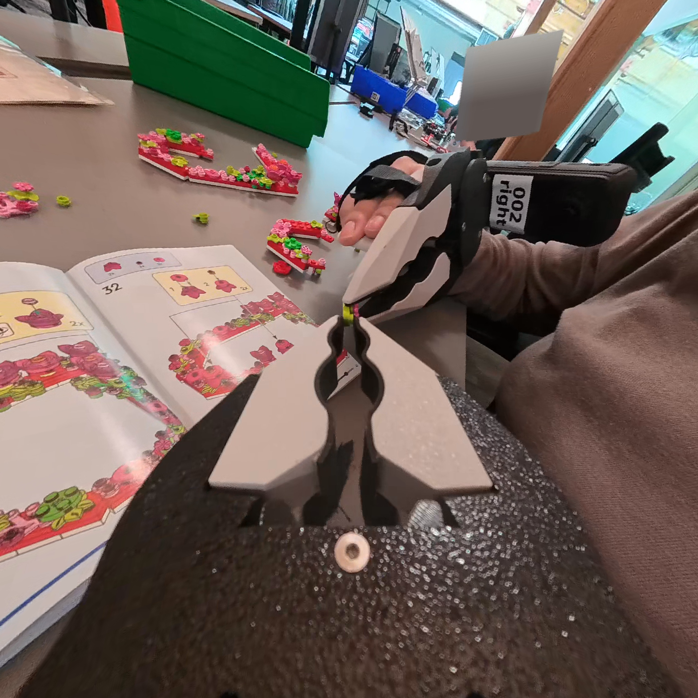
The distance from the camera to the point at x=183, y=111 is 42.7 cm.
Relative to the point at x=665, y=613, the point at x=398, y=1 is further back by 439.3 cm.
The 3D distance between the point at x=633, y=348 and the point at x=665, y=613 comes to 14.5 cm.
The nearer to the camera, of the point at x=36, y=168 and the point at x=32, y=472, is the point at x=32, y=472.
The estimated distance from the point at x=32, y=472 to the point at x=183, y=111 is 52.1 cm.
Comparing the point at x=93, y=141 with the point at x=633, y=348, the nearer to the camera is the point at x=633, y=348.
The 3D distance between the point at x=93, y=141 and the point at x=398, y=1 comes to 673.8 cm.
